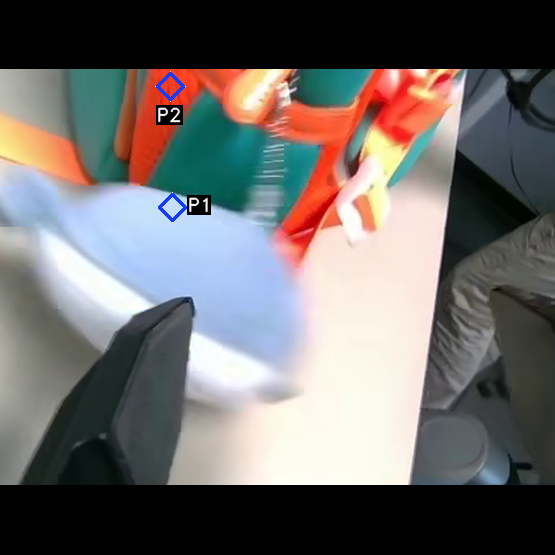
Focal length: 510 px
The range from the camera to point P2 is 18.4 cm.
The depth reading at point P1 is 17.8 cm.
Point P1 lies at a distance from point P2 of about 4.4 cm.
